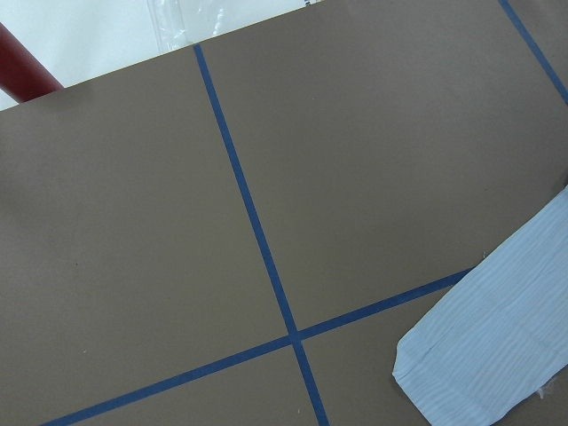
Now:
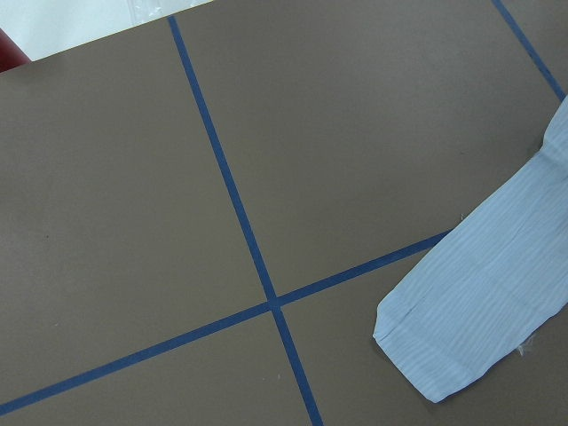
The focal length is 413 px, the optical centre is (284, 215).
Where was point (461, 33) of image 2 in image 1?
[487, 64]
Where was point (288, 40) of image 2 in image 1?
[313, 70]
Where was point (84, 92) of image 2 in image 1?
[112, 121]
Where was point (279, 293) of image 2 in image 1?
[300, 327]
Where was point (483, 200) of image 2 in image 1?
[506, 238]
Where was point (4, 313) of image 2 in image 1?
[35, 339]
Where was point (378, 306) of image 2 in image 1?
[398, 344]
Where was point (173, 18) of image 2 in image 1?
[199, 46]
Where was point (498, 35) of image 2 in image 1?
[525, 67]
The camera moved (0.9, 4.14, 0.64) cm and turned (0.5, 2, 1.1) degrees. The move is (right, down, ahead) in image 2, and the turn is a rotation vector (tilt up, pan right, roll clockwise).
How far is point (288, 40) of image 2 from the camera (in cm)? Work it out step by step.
In image 1: (313, 70)
Lens distortion: small
Corrected for the turn = (313, 70) rotated by (-0.5, -2, -1.1) degrees = (296, 74)
Disparity in y = 74 - 40 = 34 px
Pixels from centre = 74 - 215 = -141 px
Depth = (focal length * move down - pixels from centre * move ahead) / disparity = (413 * 4.14 - (-141) * 0.64) / 34 = (1709.82 - (-90.24)) / 34 = 1800.06 / 34 = 52.9 cm
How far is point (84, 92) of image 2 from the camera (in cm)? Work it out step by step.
In image 1: (112, 121)
Lens distortion: small
Corrected for the turn = (112, 121) rotated by (-0.5, -2, -1.1) degrees = (93, 127)
Disparity in y = 127 - 92 = 35 px
Pixels from centre = 127 - 215 = -88 px
Depth = (focal length * move down - pixels from centre * move ahead) / disparity = (413 * 4.14 - (-88) * 0.64) / 35 = (1709.82 - (-56.32)) / 35 = 1766.14 / 35 = 50.5 cm
